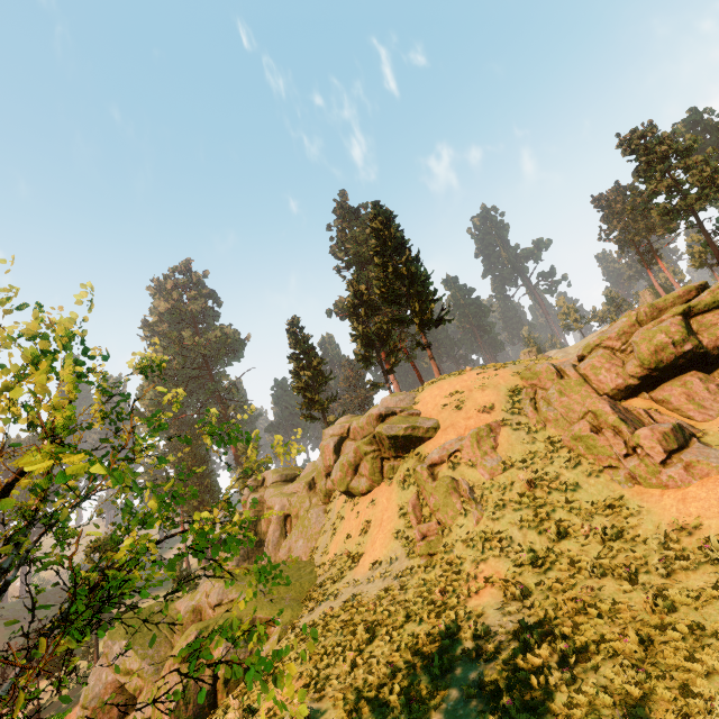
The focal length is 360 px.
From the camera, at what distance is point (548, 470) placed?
44.9 ft

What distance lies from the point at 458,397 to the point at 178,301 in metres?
72.6

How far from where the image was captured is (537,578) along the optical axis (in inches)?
417

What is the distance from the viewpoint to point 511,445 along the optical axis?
609 inches

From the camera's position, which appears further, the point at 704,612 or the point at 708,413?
the point at 708,413

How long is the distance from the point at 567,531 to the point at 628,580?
2240 millimetres

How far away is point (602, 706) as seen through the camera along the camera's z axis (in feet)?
21.9

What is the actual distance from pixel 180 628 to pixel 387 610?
41.6 ft

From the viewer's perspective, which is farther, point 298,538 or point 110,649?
point 298,538

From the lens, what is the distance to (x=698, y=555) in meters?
8.66

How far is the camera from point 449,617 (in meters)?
10.7

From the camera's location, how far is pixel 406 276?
88.6 ft

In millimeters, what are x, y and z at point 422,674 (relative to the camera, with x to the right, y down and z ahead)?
(1606, 7971, 9094)

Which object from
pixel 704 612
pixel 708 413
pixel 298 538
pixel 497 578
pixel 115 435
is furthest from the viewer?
pixel 298 538

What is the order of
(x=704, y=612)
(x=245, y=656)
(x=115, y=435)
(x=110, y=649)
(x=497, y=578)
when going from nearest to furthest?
(x=115, y=435) < (x=704, y=612) < (x=497, y=578) < (x=245, y=656) < (x=110, y=649)

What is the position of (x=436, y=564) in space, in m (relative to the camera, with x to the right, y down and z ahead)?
(2.88, 7.67, 13.45)

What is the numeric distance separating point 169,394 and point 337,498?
70.2 feet

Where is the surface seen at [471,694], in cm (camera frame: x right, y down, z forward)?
(246, 739, 792)

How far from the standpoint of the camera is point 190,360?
251ft

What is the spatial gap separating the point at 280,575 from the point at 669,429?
12425 millimetres

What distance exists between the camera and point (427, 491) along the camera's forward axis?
15.9 m

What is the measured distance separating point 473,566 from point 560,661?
4369mm

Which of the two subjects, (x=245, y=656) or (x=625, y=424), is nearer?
(x=625, y=424)
